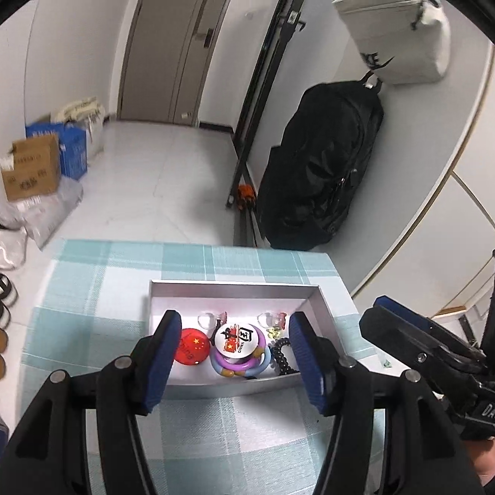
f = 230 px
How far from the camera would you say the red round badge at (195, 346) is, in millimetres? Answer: ~225 mm.
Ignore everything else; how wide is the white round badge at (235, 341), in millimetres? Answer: ~43 mm.
